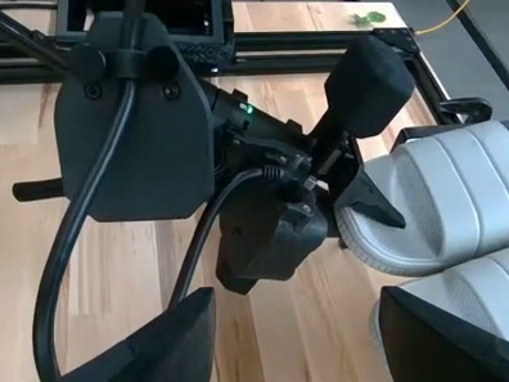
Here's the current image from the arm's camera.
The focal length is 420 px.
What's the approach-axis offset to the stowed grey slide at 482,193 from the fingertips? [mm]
roughly 159mm

